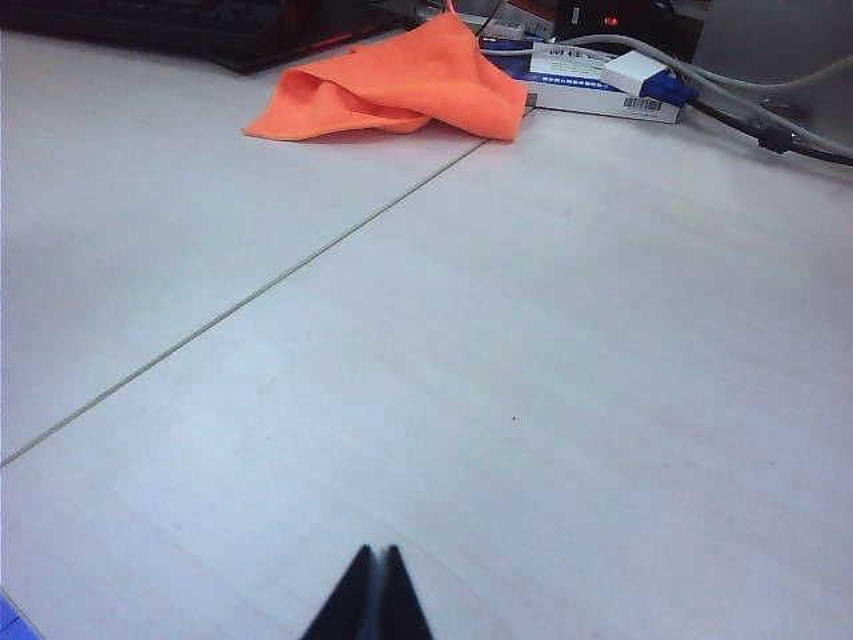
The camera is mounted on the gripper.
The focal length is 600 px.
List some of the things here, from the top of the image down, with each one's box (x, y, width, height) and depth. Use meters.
- orange cloth: [243, 13, 283, 127], 0.503 m
- white power adapter: [601, 51, 67, 45], 0.516 m
- blue connector: [640, 71, 58, 36], 0.508 m

